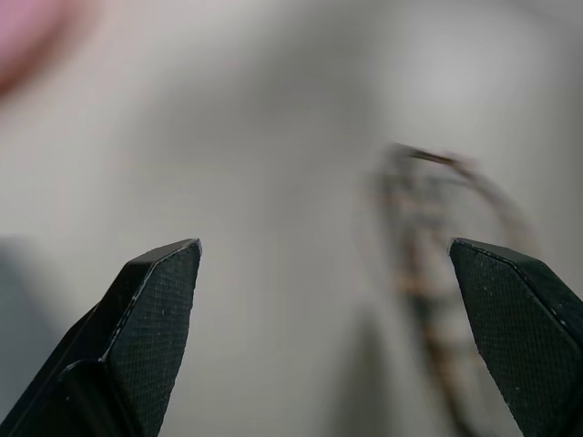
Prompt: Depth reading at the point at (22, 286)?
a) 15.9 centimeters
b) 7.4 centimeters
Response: a

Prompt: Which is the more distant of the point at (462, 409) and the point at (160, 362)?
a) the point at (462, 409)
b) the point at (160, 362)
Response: a

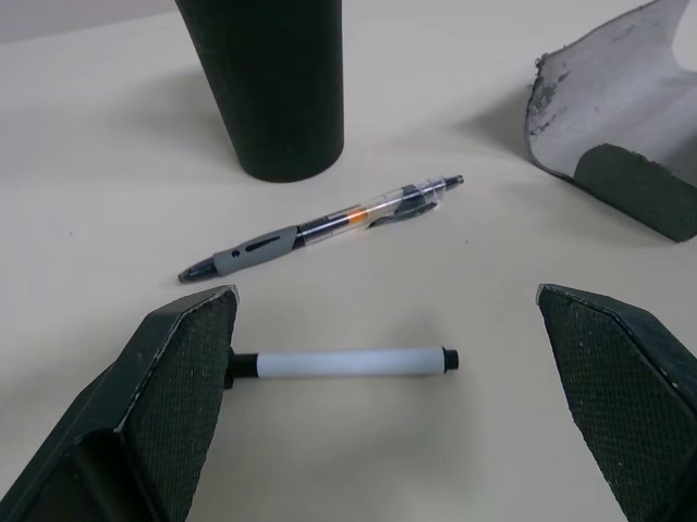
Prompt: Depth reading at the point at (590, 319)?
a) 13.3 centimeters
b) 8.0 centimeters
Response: b

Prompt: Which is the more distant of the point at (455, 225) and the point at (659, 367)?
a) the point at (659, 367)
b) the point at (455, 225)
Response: b

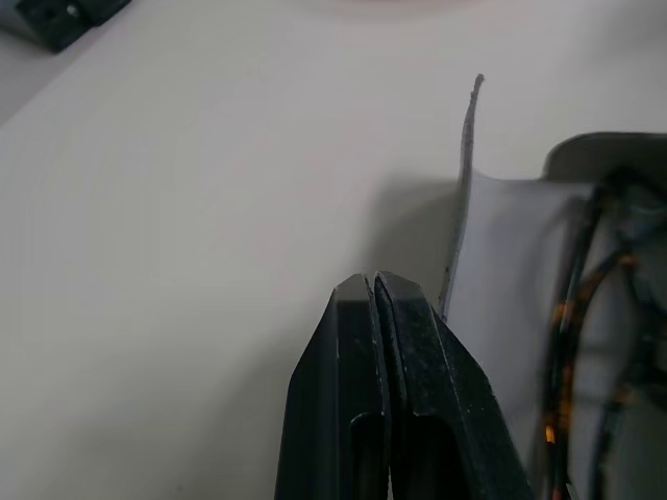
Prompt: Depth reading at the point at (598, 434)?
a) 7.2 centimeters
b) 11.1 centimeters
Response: b

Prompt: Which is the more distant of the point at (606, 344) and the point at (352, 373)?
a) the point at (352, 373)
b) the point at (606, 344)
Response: b

